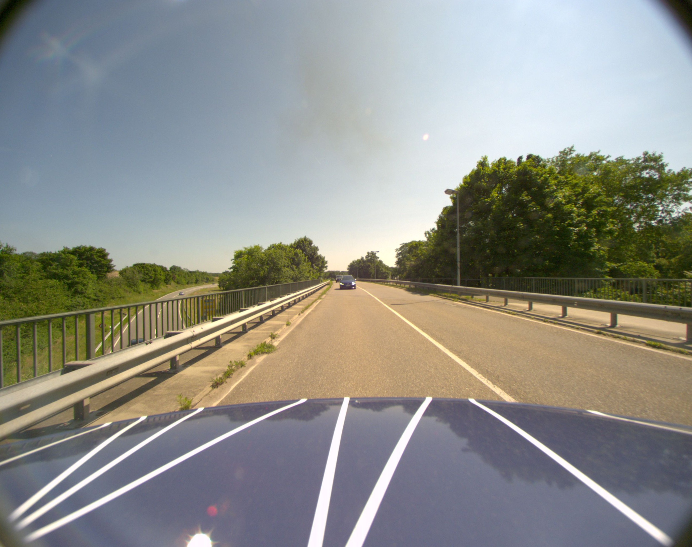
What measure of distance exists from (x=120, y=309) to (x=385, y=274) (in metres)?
65.1

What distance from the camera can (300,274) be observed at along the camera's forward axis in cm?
3106

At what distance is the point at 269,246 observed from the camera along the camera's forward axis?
33177mm

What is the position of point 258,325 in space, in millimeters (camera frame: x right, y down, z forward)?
(-2838, 1586, 7756)

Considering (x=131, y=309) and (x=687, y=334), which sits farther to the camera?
(x=131, y=309)

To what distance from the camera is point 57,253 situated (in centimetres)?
4761

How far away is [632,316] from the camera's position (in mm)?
5276

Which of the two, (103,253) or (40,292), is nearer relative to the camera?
(40,292)

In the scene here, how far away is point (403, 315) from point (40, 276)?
3365 centimetres

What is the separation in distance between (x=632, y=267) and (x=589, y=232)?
913 inches

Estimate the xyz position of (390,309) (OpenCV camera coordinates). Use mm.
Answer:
(2022, 1544, 11408)

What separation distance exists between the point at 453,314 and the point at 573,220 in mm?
13800

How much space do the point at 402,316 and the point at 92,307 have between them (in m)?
58.2

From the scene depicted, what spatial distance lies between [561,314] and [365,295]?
12.0 m

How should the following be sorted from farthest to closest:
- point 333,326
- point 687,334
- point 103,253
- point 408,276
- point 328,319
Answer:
point 103,253
point 408,276
point 328,319
point 333,326
point 687,334

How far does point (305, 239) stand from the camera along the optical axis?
4334 cm

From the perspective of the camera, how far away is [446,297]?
47.6 feet

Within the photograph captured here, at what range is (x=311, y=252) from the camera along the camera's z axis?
43.0 meters

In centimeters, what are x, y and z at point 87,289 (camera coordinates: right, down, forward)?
(-4307, 229, 4036)

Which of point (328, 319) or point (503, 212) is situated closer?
point (328, 319)

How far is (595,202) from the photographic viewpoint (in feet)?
57.8

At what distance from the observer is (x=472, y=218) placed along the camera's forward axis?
2102 centimetres

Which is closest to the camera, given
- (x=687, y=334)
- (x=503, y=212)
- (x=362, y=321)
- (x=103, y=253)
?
(x=687, y=334)
